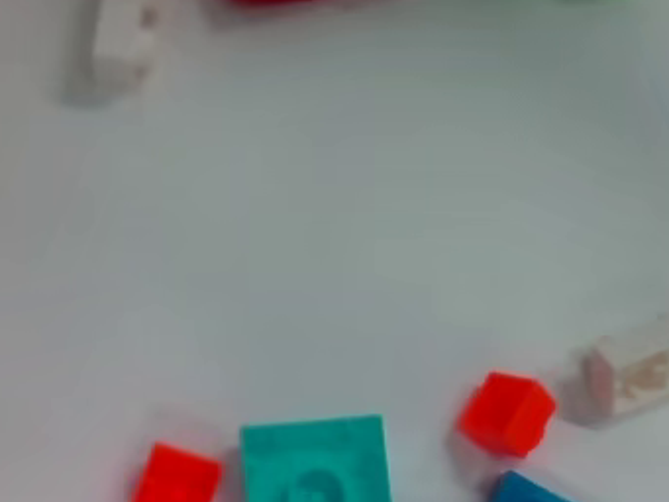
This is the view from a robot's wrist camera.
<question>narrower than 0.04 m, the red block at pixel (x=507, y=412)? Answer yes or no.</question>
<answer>yes</answer>
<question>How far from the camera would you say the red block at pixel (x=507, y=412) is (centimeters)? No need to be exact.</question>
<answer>26</answer>
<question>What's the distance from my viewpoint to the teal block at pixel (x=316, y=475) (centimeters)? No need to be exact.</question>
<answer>26</answer>
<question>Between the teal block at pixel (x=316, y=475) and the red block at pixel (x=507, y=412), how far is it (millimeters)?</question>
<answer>44</answer>
